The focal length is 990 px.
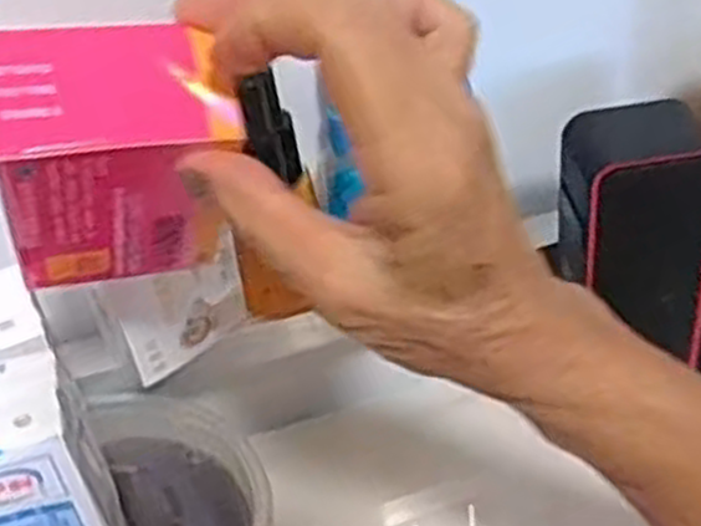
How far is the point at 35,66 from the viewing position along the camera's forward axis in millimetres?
260

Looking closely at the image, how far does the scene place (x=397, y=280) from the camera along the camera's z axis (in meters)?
0.25

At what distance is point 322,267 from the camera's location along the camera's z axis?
26.0 cm

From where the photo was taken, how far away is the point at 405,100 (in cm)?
23.3

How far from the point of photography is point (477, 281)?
253mm

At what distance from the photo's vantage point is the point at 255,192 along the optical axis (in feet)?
0.86

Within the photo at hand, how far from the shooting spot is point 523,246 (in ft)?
0.86

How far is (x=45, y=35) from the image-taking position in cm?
26.3
